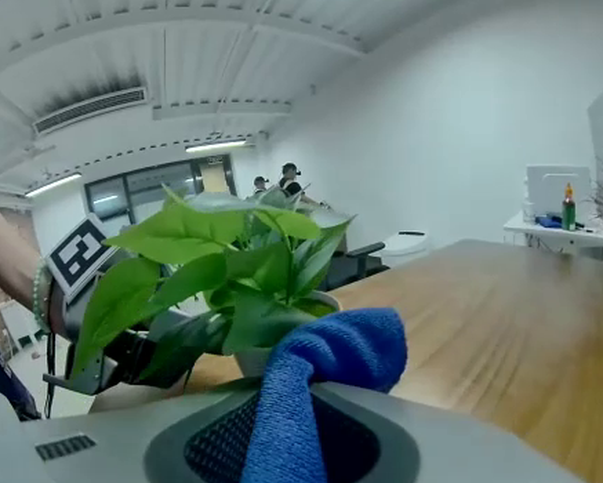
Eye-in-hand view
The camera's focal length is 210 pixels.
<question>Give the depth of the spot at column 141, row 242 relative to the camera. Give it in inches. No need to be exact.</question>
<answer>Roughly 4 inches.</answer>
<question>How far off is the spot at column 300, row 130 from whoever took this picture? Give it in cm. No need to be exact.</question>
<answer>340 centimeters.</answer>
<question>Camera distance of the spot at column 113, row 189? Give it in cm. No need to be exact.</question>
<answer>I'd estimate 337 centimeters.</answer>
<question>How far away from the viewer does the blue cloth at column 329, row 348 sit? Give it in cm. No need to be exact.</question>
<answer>It's about 9 centimeters away.</answer>
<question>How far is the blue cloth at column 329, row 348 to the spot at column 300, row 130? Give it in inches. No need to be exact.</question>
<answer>Estimated: 151 inches.</answer>
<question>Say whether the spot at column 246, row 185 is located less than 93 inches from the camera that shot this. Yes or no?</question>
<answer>No.</answer>
